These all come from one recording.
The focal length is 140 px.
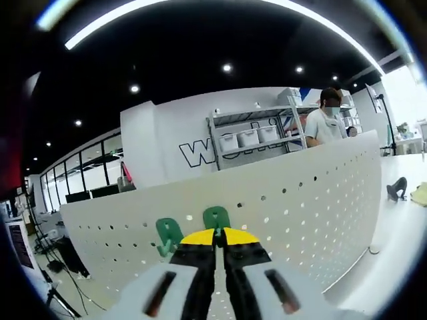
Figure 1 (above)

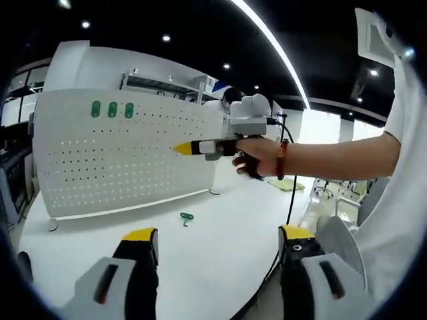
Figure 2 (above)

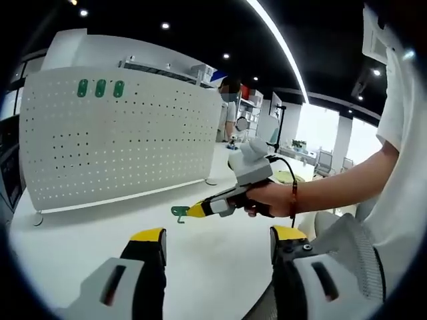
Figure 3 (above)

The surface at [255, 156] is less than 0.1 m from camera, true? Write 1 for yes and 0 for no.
0
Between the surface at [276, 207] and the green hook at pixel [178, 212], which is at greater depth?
green hook at pixel [178, 212]
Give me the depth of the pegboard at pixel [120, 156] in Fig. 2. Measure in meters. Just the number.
0.34
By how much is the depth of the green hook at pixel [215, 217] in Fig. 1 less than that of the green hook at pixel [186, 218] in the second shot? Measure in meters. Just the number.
0.29
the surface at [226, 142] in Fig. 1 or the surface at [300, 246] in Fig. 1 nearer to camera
surface at [300, 246] in Fig. 1
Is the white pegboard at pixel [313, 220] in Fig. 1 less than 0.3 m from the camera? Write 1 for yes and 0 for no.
1
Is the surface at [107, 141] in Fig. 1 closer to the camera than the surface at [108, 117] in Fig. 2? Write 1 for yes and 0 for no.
0
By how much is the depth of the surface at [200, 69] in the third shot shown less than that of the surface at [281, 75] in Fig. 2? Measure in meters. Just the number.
0.67
